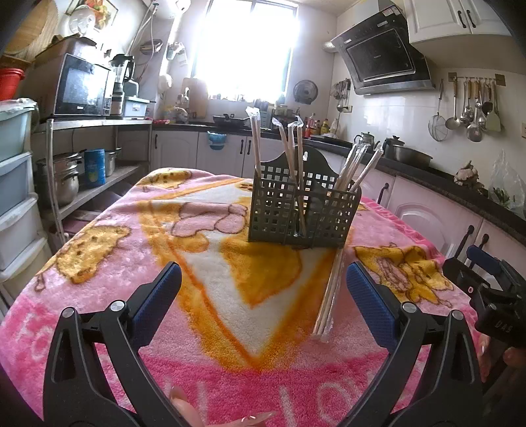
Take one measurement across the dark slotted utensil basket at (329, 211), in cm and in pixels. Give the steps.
Physical size: about 17.8 cm
Edges: (301, 246), (311, 147)
Size in pixels = sqrt((311 - 301)^2 + (246 - 147)^2) = 100 px
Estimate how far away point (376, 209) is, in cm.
62.2
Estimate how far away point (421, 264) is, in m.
0.299
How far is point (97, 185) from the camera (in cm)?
80.3
